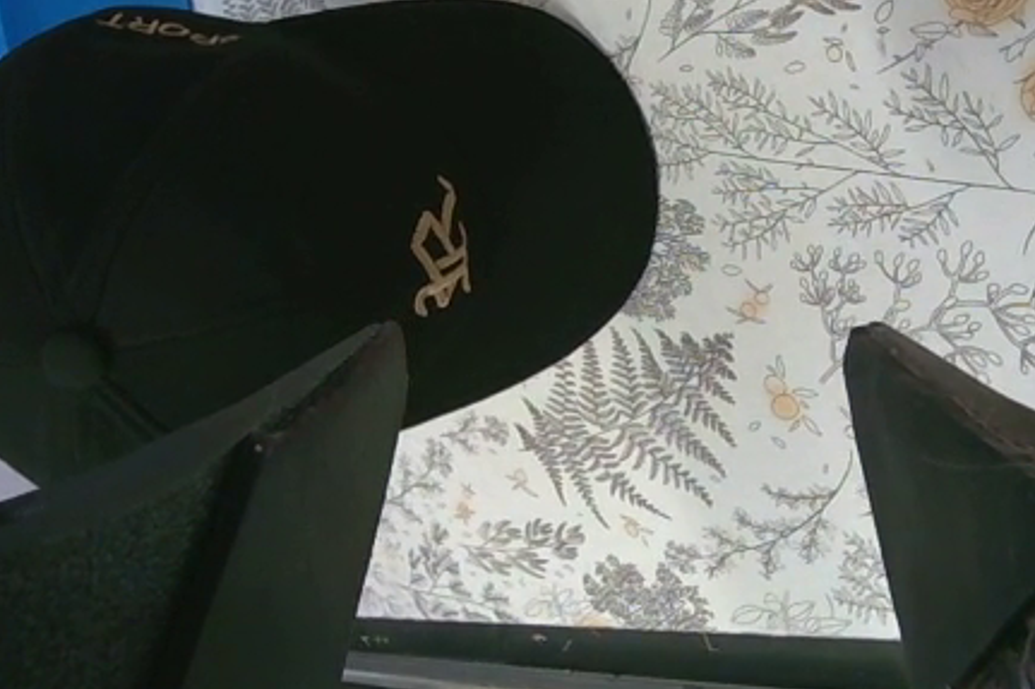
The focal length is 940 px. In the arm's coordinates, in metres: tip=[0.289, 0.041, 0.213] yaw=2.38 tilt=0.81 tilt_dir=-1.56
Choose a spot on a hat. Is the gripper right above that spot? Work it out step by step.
Hat: pixel (166, 202)
Where the gripper would land: (1007, 106)
Offset right in the picture ≈ -0.170 m
Offset up in the picture ≈ -0.014 m
Picture right, in the arm's axes = (cos(yaw), sin(yaw)) = (cos(2.38), sin(2.38)) = (-0.724, 0.690)
Picture up, in the arm's axes = (-sin(yaw), cos(yaw)) = (-0.690, -0.724)
Move = offset right × picture right + offset up × picture up = -0.170 × (-0.724, 0.690) + (-0.014) × (-0.690, -0.724) = (0.133, -0.107) m
New position = tip + move = (0.289, 0.041) + (0.133, -0.107) = (0.422, -0.066) m
Distance to move = √(0.133² + (-0.107)²) = 0.171 m
Lined up (within 0.02 m)? 0.171 ≥ 0.02, so no
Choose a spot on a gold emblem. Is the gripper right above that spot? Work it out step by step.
Gold emblem: pixel (447, 262)
Where the gripper would land: (1007, 106)
Offset right in the picture ≈ -0.150 m
Offset up in the picture ≈ -0.054 m
Picture right, in the arm's axes = (cos(yaw), sin(yaw)) = (cos(2.38), sin(2.38)) = (-0.724, 0.690)
Picture up, in the arm's axes = (-sin(yaw), cos(yaw)) = (-0.690, -0.724)
Move = offset right × picture right + offset up × picture up = -0.150 × (-0.724, 0.690) + (-0.054) × (-0.690, -0.724) = (0.146, -0.064) m
New position = tip + move = (0.289, 0.041) + (0.146, -0.064) = (0.435, -0.023) m
Distance to move = √(0.146² + (-0.064)²) = 0.159 m
Lined up (within 0.02 m)? 0.159 ≥ 0.02, so no
